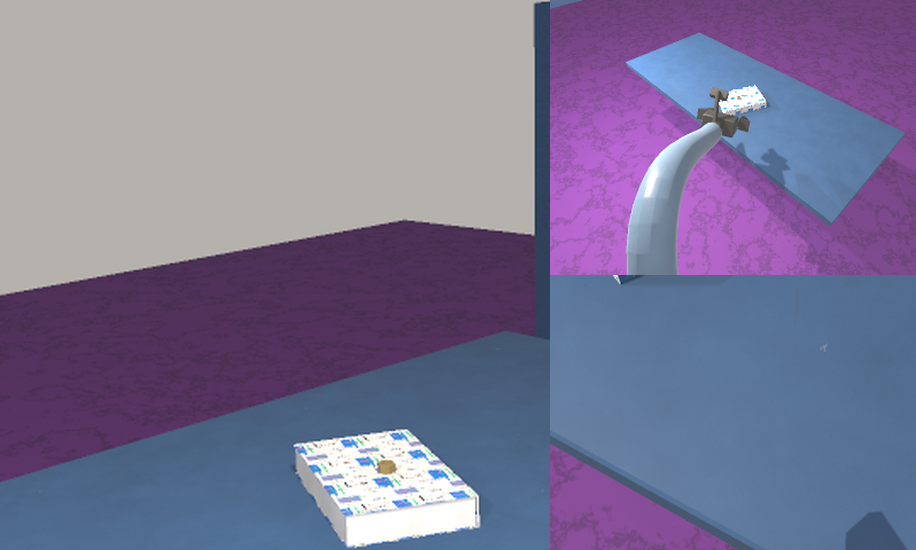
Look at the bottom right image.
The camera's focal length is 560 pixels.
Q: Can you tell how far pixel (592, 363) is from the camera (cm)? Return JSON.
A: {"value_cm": 27.1}
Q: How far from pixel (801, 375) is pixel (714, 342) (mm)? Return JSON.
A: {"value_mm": 44}
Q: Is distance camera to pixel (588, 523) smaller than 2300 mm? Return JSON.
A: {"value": true}
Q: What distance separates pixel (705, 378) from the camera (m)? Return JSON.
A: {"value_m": 0.268}
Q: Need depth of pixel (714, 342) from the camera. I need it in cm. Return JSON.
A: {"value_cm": 27.5}
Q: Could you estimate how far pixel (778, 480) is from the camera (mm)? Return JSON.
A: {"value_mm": 251}
